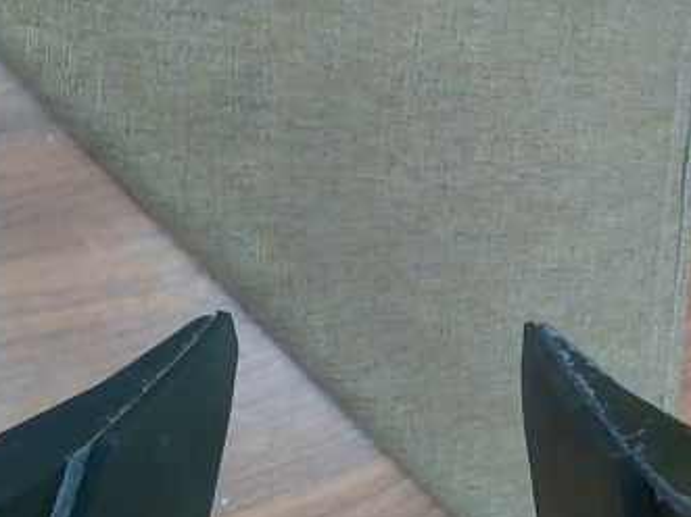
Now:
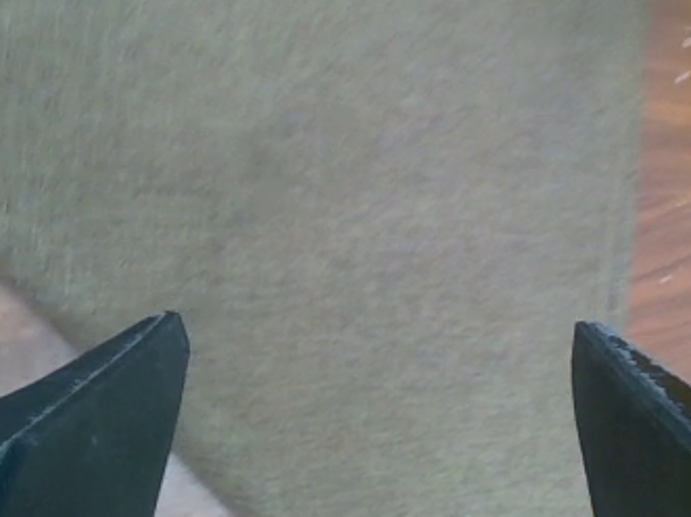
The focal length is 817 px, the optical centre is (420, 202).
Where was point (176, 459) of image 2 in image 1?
[220, 289]
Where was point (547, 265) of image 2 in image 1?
[612, 113]
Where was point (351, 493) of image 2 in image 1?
[402, 336]
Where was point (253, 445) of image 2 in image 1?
[299, 280]
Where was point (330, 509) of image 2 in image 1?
[381, 351]
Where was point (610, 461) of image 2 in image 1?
on the gripper
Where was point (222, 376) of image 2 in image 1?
[264, 208]
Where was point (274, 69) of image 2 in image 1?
out of view
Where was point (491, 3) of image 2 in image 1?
out of view
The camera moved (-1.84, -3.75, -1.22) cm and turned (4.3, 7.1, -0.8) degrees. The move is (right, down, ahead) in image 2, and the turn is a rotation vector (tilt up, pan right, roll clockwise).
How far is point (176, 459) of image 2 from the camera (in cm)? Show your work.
In image 1: (220, 289)
Lens distortion: small
With the camera's turn undone = (220, 289) rotated by (-4.3, -7.1, 0.8) degrees = (104, 353)
Disparity in y = 353 - 459 = -106 px
Pixels from centre = 353 - 202 = 151 px
Depth = (focal length · move down - pixels from centre · move ahead) / disparity = (817 · (-3.75) - 151 · (-1.22)) / (-106) = (-3063.75 - (-184.22)) / (-106) = -2879.53 / (-106) = 27.2 cm
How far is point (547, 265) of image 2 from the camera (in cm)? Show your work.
In image 1: (612, 113)
Lens distortion: small
With the camera's turn undone = (612, 113) rotated by (-4.3, -7.1, 0.8) degrees = (508, 178)
Disparity in y = 178 - 265 = -87 px
Pixels from centre = 178 - 202 = -24 px
Depth = (focal length · move down - pixels from centre · move ahead) / disparity = (817 · (-3.75) - (-24) · (-1.22)) / (-87) = (-3063.75 - 29.28) / (-87) = -3093.03 / (-87) = 35.6 cm
